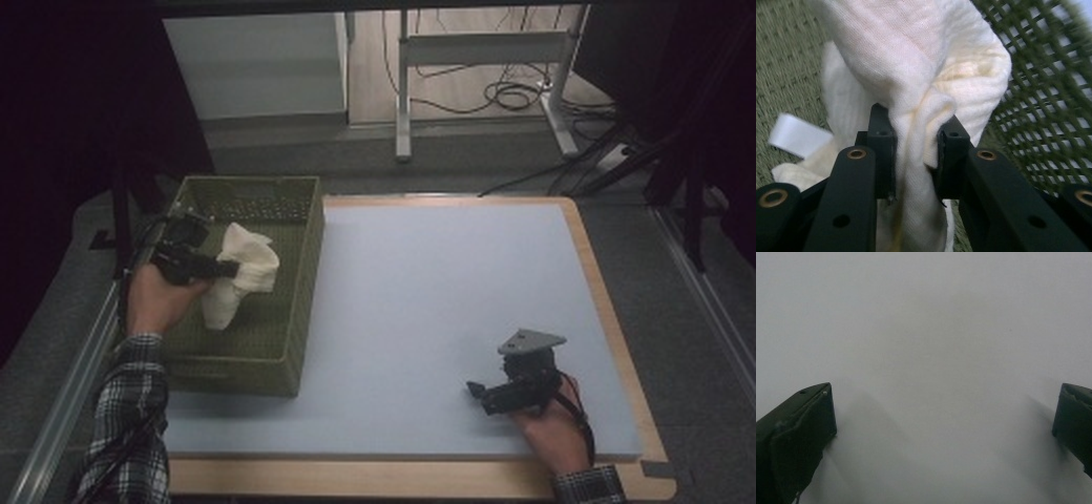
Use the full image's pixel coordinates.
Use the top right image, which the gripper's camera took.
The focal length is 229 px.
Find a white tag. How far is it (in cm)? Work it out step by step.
Location: (797, 136)
Opposite edges: (774, 126), (821, 147)
Size in the image = sqrt((821 - 774)^2 + (147 - 126)^2) = 51 px
Actual size ≈ 4.6 cm
Distance from the camera = focal length * actual size / size in the image = 229 * 4.6 / 51 = 20.7 cm
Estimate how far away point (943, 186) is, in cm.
8.8
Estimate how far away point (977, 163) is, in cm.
7.3
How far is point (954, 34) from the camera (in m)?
0.109
